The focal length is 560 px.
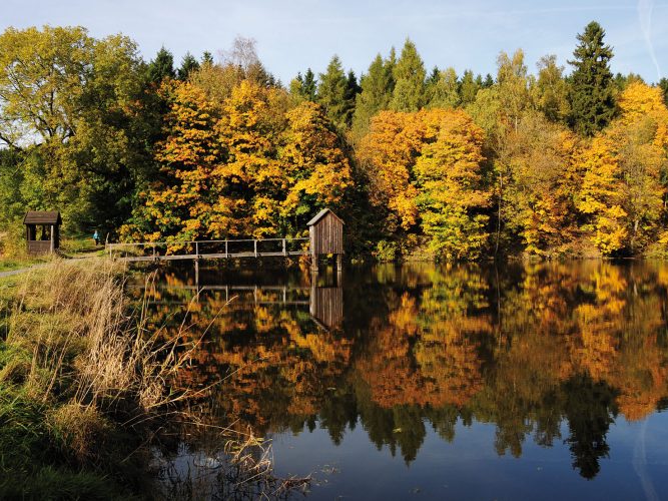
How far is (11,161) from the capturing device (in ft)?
138

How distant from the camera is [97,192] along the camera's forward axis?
3401 centimetres

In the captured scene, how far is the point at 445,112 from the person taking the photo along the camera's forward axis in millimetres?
42558

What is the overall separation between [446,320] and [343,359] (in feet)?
18.3

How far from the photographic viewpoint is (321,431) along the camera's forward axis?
27.8 ft

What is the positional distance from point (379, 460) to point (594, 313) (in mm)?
12841

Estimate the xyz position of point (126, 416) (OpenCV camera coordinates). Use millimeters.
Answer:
(-2767, 2211, 7466)

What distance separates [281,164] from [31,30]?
15.8 metres

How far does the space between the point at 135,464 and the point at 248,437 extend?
70.0 inches

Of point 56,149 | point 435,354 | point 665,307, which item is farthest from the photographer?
point 56,149

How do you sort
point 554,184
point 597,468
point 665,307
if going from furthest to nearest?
point 554,184
point 665,307
point 597,468

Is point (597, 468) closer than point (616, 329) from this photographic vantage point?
Yes

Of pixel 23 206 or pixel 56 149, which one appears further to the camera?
pixel 23 206

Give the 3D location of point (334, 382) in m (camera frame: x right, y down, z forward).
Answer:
(0.00, 2.51, 10.75)

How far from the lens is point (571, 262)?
39535 mm

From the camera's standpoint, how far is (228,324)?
654 inches

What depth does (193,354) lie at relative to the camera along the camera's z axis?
41.6 feet

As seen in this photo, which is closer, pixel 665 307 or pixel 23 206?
pixel 665 307

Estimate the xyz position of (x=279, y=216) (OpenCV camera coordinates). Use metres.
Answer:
(-3.47, -2.15, 36.05)

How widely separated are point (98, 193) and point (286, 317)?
21417mm

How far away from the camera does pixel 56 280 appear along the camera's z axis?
1291cm

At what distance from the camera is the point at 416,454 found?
25.4ft

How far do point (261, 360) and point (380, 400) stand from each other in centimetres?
349
